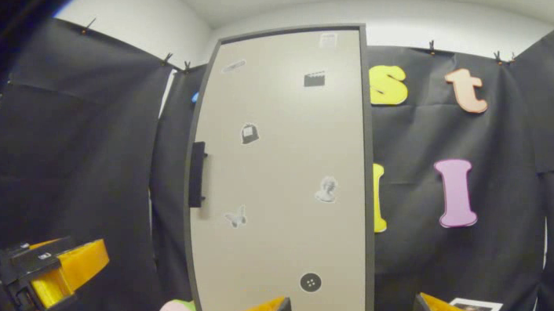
How far from the camera would you say the spot at pixel [431, 170] is? A rough figure will do.
The spot at pixel [431, 170] has a depth from the camera of 0.90 metres.
In terms of distance to the camera, which is greater: the spot at pixel [382, 117] or the spot at pixel [408, 41]?
Of the two, the spot at pixel [382, 117] and the spot at pixel [408, 41], the farther is the spot at pixel [408, 41].
The spot at pixel [213, 117]: less than 1.2 metres from camera? (yes/no)
Yes
How far off is the spot at pixel [418, 225] from whoever took this picture? A rough figure will do.
The spot at pixel [418, 225] sits 0.85 metres from the camera.
Is the spot at pixel [212, 244] in front of the spot at pixel [439, 266], as seen from the camera? (yes/no)
Yes
what is distance between the spot at pixel [431, 170] and the spot at pixel [213, 117]
A rough figure will do.
The spot at pixel [431, 170] and the spot at pixel [213, 117] sit about 0.87 metres from each other.
